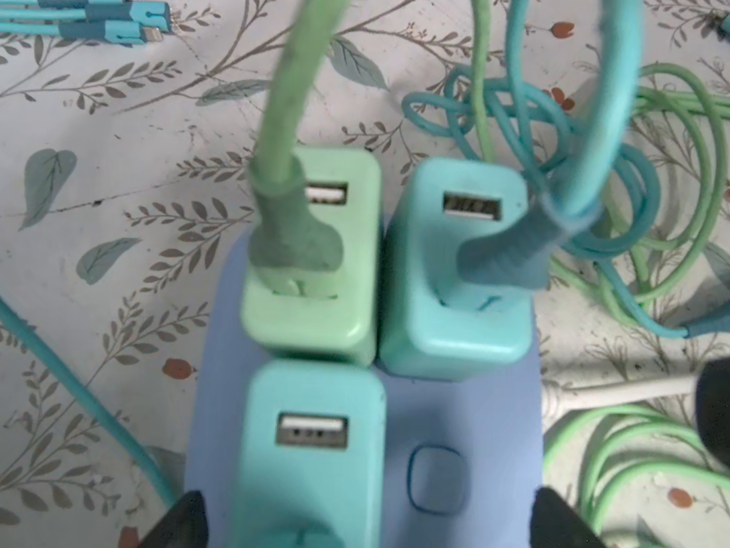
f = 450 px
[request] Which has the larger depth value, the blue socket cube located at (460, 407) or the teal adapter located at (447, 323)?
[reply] blue socket cube
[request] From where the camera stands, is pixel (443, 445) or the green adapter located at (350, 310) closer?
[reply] green adapter located at (350, 310)
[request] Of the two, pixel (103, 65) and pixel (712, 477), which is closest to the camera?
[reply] pixel (712, 477)
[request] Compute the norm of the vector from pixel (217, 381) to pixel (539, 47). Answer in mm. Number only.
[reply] 188
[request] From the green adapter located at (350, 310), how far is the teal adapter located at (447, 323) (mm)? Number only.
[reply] 19
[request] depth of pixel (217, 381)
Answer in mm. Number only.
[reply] 126
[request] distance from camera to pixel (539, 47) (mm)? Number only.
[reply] 201
